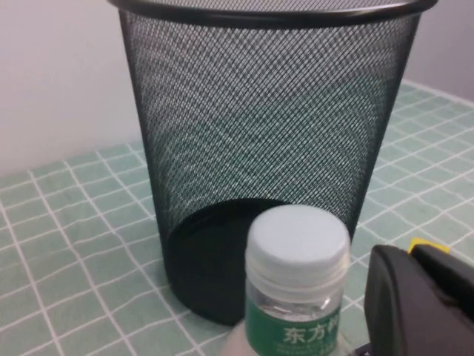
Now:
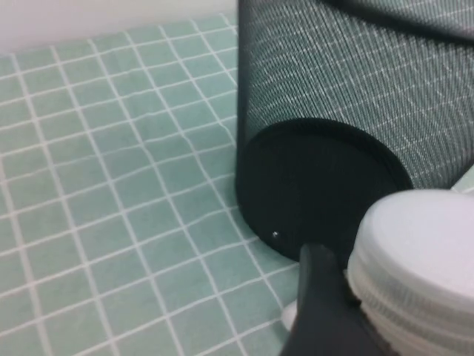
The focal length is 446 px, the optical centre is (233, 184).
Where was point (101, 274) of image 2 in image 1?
out of view
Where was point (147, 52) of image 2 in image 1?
[83, 172]
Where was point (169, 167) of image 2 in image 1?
[97, 261]
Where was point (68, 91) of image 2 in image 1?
[2, 213]
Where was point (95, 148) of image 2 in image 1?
[22, 256]
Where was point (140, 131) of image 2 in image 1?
[70, 236]
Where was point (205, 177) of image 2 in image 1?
[135, 264]
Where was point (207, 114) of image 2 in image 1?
[139, 212]
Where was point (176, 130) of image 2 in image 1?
[107, 229]
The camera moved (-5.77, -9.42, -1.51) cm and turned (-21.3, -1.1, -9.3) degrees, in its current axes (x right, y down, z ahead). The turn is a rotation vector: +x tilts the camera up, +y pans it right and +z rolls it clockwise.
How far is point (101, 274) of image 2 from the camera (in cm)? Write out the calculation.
Match in image 1: out of view, so can't triangulate
Depth by eye ~ 38.4 cm
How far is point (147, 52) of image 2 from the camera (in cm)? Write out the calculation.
Match in image 1: (83, 172)
Lens distortion: small
Without the rotation = (83, 172) rotated by (21.3, 1.1, 9.3) degrees = (97, -29)
Disparity in y = -29 - 52 = -81 px
Pixels from centre = -29 - 184 = -213 px
Depth = (focal length * move down - pixels from centre * move ahead) / disparity = (446 * (-9.42) - (-213) * (-1.51)) / (-81) = (-4201.32 - 321.63) / (-81) = -4522.95 / (-81) = 55.8 cm
